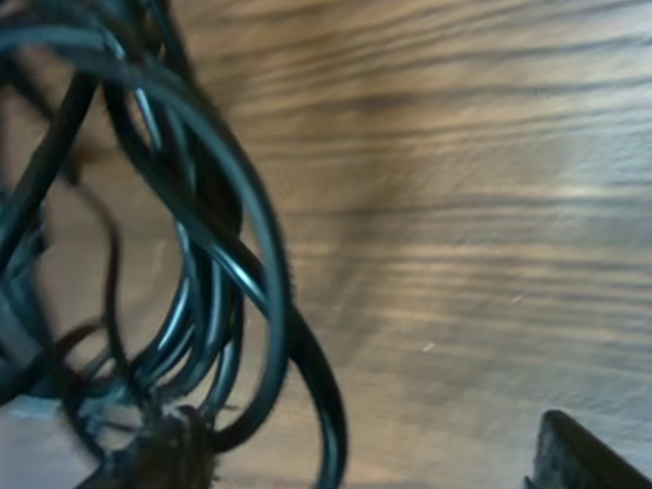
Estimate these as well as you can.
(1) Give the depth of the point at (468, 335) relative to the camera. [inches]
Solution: approx. 6.7in
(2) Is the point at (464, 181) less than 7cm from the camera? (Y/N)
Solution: N
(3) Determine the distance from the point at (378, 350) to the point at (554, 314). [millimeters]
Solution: approx. 61mm
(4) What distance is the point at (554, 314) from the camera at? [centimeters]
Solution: approx. 15.3cm
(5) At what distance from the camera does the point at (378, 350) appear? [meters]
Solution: approx. 0.192m
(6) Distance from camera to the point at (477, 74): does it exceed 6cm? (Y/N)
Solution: Y
